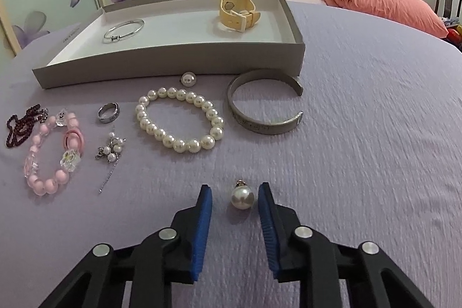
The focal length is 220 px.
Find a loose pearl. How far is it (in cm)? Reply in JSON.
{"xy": [187, 79], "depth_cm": 18.8}
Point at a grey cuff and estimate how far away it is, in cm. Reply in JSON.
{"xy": [261, 106], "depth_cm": 17.5}
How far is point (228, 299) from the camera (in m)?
0.092
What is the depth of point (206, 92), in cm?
18.8
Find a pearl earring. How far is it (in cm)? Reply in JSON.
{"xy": [243, 196], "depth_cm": 12.1}
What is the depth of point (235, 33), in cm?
25.7
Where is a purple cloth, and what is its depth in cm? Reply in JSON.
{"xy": [380, 135], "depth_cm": 15.3}
